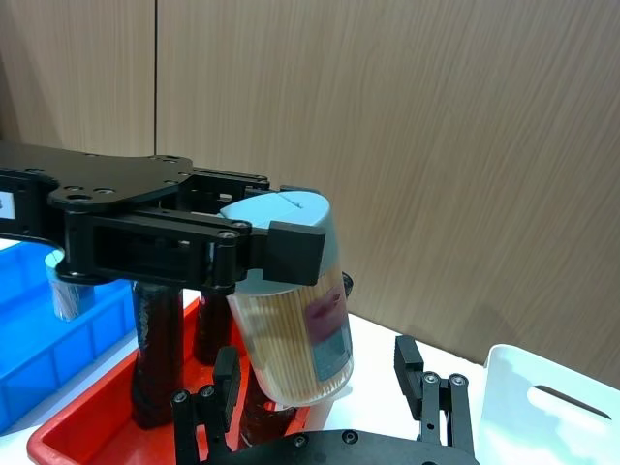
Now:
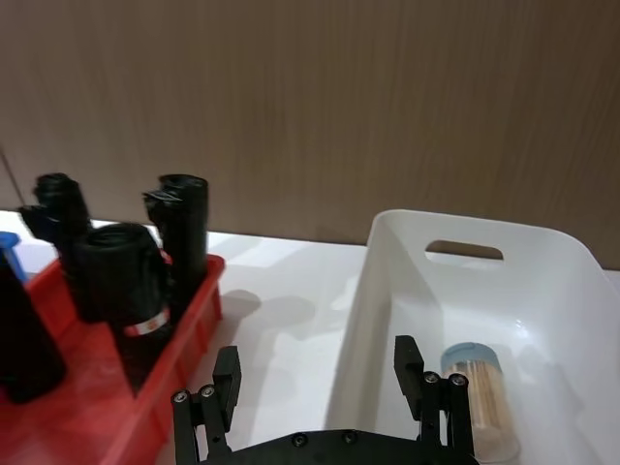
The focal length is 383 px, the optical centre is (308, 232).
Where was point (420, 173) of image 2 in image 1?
[532, 307]
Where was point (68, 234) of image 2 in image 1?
hidden
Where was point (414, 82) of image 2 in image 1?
[550, 227]
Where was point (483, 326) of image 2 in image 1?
out of view
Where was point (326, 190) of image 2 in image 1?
[433, 294]
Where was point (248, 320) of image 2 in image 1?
[340, 403]
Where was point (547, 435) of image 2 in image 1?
out of view
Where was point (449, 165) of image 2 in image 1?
[564, 308]
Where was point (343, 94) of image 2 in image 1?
[477, 218]
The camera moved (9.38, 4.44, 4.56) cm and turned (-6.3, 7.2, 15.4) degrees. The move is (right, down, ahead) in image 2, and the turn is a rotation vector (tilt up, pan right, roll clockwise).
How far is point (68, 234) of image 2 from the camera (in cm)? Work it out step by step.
Same point in image 1: hidden, so can't triangulate
Depth ≈ 35.7 cm
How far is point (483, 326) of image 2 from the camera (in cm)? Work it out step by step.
Same point in image 1: out of view, so can't triangulate
Depth ≈ 41.1 cm
